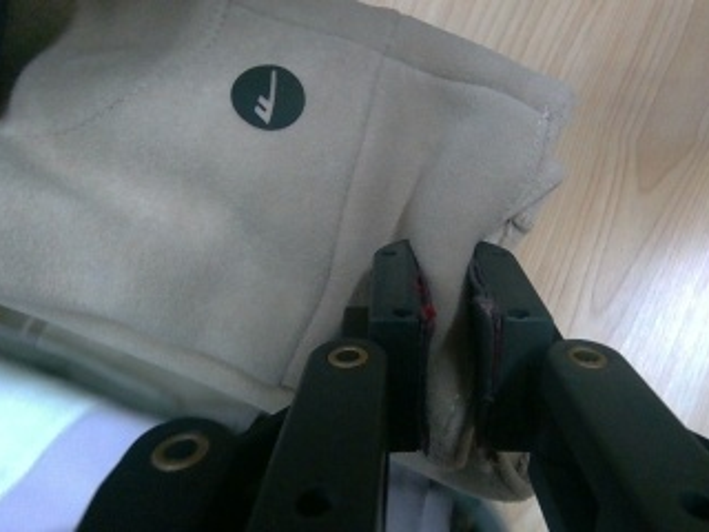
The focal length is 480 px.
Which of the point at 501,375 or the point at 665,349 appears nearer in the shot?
the point at 501,375

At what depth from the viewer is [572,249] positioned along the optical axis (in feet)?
0.66

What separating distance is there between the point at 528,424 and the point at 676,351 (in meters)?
0.14

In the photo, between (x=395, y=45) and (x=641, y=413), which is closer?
(x=641, y=413)

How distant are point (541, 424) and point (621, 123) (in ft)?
0.62

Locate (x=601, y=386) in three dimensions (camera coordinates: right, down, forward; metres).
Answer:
(0.033, 0.016, 0.062)

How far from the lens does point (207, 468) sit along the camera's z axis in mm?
55

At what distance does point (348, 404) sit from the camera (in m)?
0.06

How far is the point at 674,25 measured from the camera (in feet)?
0.71

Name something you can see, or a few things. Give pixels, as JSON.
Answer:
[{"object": "beige glove", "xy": [200, 200]}]

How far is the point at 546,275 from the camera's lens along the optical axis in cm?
20.1

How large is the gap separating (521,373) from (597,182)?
6.44 inches

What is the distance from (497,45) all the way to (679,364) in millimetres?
169

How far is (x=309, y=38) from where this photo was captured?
155mm

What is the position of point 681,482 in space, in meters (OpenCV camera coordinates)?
(0.033, 0.022, 0.045)

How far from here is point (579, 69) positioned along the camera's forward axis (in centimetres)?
22.1

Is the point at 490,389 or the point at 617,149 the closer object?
the point at 490,389

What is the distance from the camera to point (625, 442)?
51 millimetres
